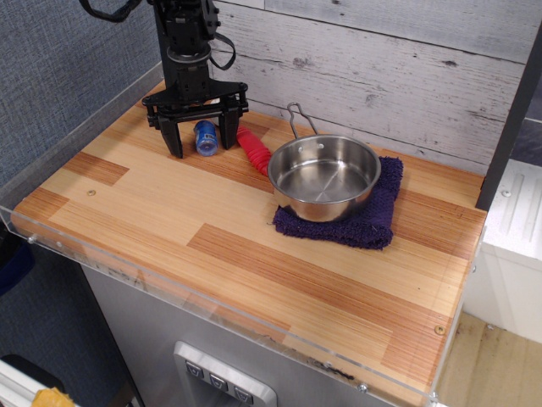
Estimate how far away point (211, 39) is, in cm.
46.1
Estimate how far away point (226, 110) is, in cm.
50.9
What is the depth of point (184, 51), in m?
0.46
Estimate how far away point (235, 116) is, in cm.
51.3
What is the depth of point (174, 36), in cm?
45.0
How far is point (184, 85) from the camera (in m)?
0.48
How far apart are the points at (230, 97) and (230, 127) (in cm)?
3.0
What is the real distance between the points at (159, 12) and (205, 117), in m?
0.11
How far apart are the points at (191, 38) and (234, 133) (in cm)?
11.1
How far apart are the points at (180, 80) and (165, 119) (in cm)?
4.3
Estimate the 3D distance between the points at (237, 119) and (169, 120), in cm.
6.7
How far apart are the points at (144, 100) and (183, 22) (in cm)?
9.0
